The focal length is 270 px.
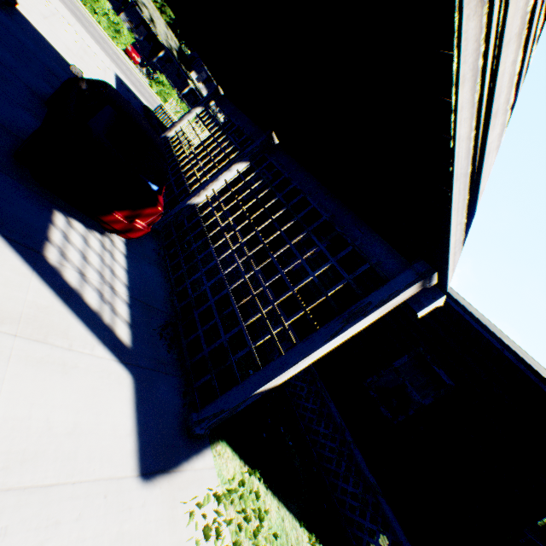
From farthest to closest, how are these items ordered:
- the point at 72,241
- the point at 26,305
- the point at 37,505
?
the point at 72,241 > the point at 26,305 > the point at 37,505

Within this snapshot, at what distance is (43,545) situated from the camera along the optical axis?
1.87m

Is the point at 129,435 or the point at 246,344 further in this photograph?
the point at 246,344

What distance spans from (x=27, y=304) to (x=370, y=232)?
14.5ft

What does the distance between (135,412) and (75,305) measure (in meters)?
1.48

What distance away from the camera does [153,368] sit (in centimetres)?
382

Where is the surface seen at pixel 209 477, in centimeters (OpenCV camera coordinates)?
(-80, 258, 345)

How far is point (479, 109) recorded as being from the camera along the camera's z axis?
155cm

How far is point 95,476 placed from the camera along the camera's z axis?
2.39 meters

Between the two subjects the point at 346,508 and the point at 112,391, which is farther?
the point at 346,508

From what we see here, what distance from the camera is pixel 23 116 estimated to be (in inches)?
196

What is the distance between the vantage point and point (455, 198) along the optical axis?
2.05 meters

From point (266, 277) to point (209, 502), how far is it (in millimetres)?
6888

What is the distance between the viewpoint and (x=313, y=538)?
175 inches

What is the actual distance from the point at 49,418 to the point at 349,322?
3.08 meters

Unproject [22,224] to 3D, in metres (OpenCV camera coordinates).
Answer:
(-3.15, -0.61, 3.43)

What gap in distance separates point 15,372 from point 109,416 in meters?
0.95

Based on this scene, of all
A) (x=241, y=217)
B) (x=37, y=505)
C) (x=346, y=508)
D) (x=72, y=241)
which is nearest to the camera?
(x=37, y=505)

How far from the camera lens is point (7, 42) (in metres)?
6.36

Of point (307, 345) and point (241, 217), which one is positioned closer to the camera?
point (307, 345)

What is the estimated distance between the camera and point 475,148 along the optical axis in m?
1.77

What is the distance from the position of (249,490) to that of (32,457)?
2.91 meters

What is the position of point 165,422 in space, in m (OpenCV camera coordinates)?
(-1.34, 1.87, 3.41)
